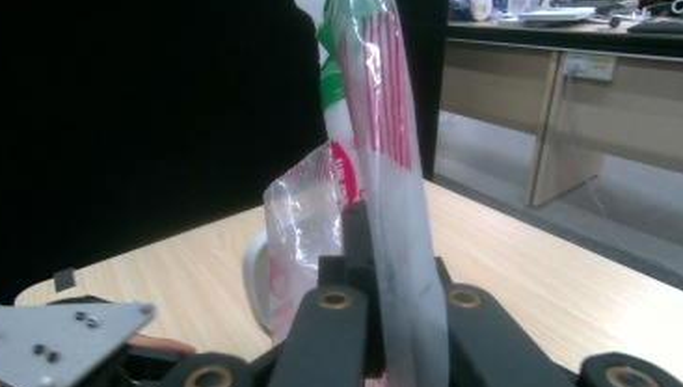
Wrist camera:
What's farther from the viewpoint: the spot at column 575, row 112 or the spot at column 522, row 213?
The spot at column 522, row 213.
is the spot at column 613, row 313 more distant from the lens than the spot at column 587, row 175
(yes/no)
No.
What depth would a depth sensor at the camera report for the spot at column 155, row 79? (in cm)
80 centimetres.
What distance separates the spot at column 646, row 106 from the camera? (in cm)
143 centimetres.
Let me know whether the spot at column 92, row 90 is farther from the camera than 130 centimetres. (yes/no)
No.
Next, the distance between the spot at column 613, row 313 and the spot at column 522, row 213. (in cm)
158 centimetres.
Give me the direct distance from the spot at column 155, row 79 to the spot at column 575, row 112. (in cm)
154 centimetres.
